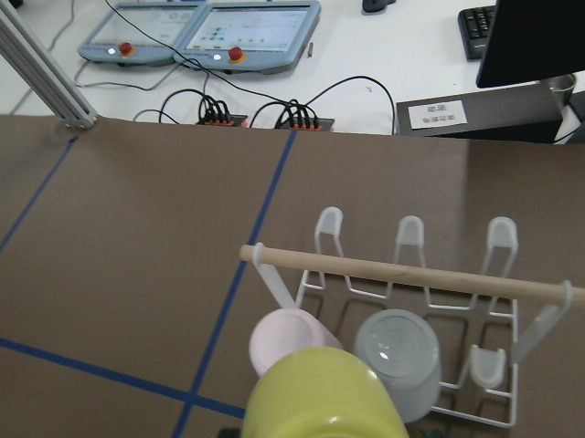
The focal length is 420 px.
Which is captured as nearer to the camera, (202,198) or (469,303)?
(469,303)

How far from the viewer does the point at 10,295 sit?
0.594 meters

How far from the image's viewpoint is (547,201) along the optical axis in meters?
0.500

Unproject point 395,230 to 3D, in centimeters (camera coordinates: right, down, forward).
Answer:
(12.6, 1.6, 52.3)

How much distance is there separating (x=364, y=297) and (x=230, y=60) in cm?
63.1

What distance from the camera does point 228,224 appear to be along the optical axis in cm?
58.1

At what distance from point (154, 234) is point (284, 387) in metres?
0.493

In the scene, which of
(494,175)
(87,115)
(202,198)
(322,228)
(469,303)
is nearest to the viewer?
(322,228)

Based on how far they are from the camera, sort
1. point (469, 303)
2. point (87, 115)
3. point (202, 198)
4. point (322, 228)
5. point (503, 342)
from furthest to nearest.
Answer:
point (87, 115) → point (202, 198) → point (469, 303) → point (503, 342) → point (322, 228)

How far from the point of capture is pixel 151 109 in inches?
36.18

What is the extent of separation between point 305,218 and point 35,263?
40.3 cm

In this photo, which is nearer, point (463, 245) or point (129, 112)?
point (463, 245)

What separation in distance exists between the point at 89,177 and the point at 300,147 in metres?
0.352

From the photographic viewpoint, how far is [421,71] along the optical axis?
2.642 ft

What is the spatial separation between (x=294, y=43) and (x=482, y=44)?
36.8 centimetres

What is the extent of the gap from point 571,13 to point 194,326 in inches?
22.46

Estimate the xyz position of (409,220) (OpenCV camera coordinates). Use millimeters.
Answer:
(95, 2, 346)

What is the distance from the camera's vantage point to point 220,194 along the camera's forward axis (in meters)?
0.612

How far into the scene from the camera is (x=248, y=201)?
59.6cm

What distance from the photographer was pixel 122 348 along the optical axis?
0.515m

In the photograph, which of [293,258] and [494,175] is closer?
[293,258]

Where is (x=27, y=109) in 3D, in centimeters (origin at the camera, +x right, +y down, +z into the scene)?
(-64.8, -26.3, 102.7)

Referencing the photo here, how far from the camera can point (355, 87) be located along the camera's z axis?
82.3 centimetres
